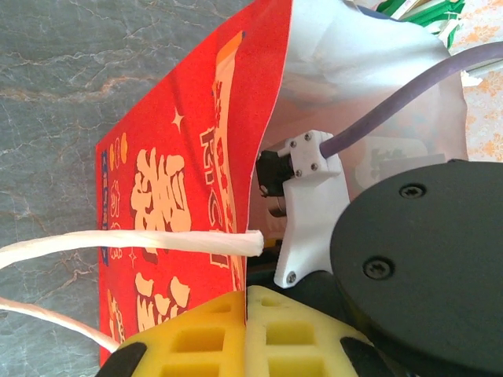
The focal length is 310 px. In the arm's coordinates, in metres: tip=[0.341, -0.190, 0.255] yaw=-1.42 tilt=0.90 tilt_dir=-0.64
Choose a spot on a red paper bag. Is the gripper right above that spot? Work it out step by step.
Red paper bag: pixel (175, 162)
Going straight down, the gripper lands at: (251, 303)
Offset right in the picture ~ 0.004 m
Offset up in the picture ~ 0.055 m
Picture right, in the arm's axes = (cos(yaw), sin(yaw)) = (cos(-1.42), sin(-1.42)) = (0.150, -0.989)
Picture up, in the arm's axes = (-sin(yaw), cos(yaw)) = (0.989, 0.150)
Move = offset right * picture right + offset up * picture up = 0.004 * (0.150, -0.989) + 0.055 * (0.989, 0.150) = (0.055, 0.004) m
Goal = tip + move = (0.341, -0.190) + (0.055, 0.004) = (0.396, -0.186) m
Distance to move = sqrt(0.055**2 + 0.004**2) = 0.055 m
Lined up (within 0.02 m)? 0.055 >= 0.02, so no
